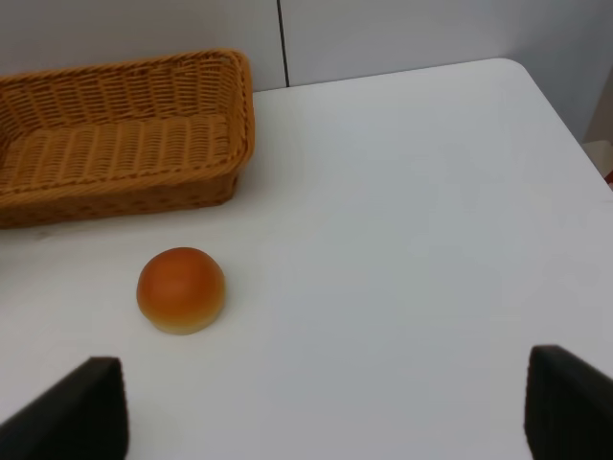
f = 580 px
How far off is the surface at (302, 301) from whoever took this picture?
18.1 in
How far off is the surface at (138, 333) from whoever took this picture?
17.8 in
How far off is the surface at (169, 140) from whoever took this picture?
23.6 in
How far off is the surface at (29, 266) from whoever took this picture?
20.1 in
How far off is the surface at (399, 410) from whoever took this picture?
15.4 in
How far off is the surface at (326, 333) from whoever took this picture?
17.2 in
